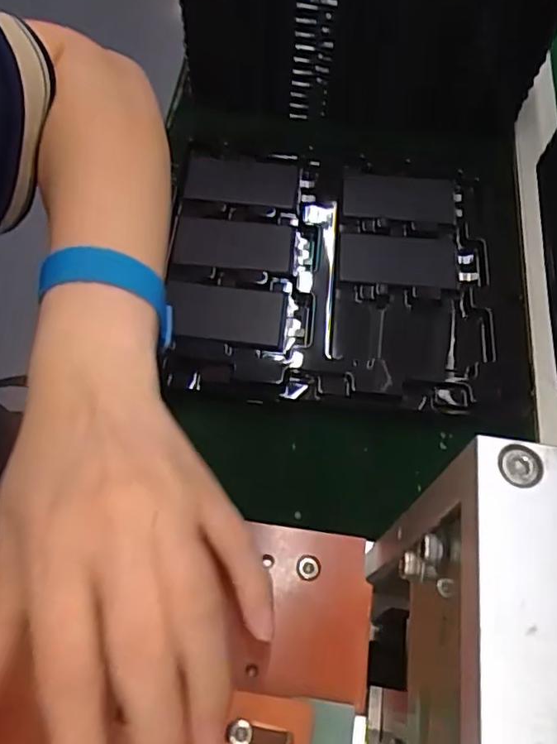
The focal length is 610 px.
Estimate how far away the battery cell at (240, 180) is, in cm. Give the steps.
Opposite edges: (186, 176), (297, 188)
Real span ≈ 8.6 cm
Span in the image = √((297 - 186)² + (188 - 176)²) = 112 px
Depth = focal length × real span / span in the image = 610 × 8.6 / 112 = 46.8 cm
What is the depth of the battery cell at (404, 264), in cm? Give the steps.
Opposite edges: (339, 257), (456, 264)
Real span ≈ 8.5 cm
Span in the image = √((456 - 339)² + (264 - 257)²) = 117 px
Depth = focal length × real span / span in the image = 610 × 8.5 / 117 = 44.3 cm
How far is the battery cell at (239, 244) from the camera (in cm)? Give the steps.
Opposite edges: (174, 241), (292, 251)
Real span ≈ 8.5 cm
Span in the image = √((292 - 174)² + (251 - 241)²) = 118 px
Depth = focal length × real span / span in the image = 610 × 8.5 / 118 = 43.9 cm
